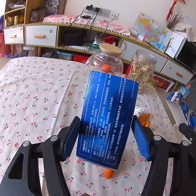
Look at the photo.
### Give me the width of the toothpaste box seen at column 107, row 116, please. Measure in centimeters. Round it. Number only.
5

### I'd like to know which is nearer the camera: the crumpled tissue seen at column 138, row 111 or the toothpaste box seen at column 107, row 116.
toothpaste box

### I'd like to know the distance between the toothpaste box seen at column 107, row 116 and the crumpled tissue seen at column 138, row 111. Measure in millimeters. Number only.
213

